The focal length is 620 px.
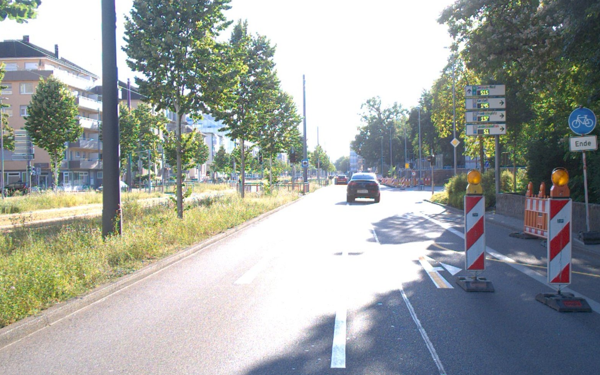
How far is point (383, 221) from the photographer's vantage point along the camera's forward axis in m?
21.2

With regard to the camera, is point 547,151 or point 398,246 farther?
point 547,151

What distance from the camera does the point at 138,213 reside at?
65.2 feet

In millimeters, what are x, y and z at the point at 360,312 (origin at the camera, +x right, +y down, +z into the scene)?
(703, 1385, 7230)

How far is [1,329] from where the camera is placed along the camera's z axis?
5997 millimetres

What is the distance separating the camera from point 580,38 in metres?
14.1

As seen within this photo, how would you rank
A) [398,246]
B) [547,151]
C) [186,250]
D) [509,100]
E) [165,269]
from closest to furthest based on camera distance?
1. [165,269]
2. [186,250]
3. [398,246]
4. [547,151]
5. [509,100]

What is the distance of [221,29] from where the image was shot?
694 inches

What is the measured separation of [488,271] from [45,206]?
997 inches

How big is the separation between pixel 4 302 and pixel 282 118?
3097cm

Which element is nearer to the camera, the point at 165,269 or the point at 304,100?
the point at 165,269

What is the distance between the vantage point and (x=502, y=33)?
869 inches

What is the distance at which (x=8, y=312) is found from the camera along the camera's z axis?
6.15m

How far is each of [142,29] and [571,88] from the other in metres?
20.3

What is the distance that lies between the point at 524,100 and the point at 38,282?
28.7 metres

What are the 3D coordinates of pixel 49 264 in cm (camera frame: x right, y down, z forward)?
(-308, 91, 782)

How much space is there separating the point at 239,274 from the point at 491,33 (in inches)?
604

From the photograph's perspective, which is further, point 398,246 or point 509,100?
point 509,100

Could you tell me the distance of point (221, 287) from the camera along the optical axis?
29.2ft

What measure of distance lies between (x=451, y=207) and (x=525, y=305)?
76.3ft

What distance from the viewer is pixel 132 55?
55.7ft

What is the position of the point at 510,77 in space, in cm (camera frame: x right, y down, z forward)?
(1027, -515, 2980)

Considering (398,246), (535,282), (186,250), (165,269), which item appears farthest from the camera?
(398,246)
